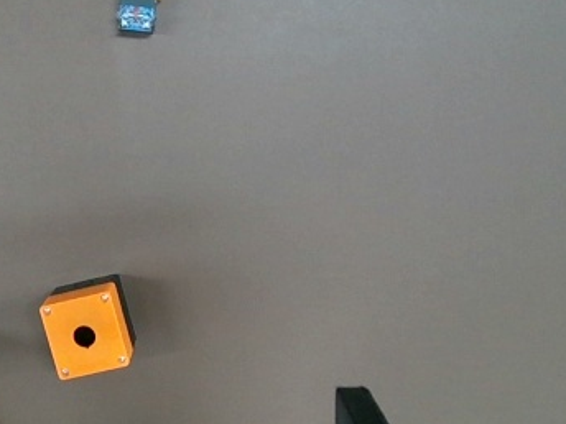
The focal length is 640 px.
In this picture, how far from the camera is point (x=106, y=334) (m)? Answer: about 0.608 metres
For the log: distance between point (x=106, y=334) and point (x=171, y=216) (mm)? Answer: about 136 millimetres
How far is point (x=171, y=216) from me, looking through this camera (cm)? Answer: about 65.6 centimetres
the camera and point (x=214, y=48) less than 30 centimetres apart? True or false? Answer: false
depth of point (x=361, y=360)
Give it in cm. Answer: about 70.7 centimetres
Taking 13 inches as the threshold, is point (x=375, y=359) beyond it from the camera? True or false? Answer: true
